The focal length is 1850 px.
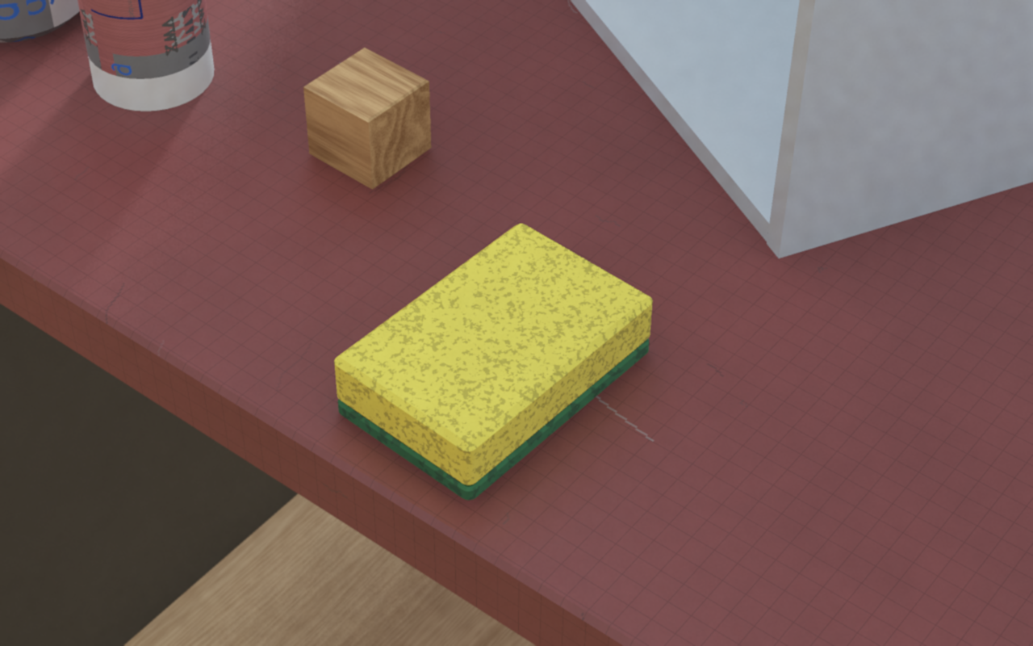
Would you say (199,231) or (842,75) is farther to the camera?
(199,231)

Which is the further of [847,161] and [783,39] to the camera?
[783,39]

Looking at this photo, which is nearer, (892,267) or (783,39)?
(892,267)

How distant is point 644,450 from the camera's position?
1.900 ft

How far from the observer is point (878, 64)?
0.602m

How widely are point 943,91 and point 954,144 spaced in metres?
0.027

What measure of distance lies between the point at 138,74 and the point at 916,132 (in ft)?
0.937

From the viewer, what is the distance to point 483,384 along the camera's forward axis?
56.4 cm

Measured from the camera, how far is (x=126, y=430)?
5.019 ft

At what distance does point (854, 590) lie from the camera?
0.540 metres

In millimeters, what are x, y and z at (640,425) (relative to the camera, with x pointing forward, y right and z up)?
(587, 39, -32)

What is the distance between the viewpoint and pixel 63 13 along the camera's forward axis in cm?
73.2

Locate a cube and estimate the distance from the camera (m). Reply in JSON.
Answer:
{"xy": [368, 117], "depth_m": 0.649}

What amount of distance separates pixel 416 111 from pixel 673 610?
0.224 metres

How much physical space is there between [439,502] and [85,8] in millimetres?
247

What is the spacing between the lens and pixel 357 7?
754 mm

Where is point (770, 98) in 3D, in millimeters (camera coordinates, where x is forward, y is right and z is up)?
(697, 96, 85)

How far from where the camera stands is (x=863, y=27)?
58.8cm
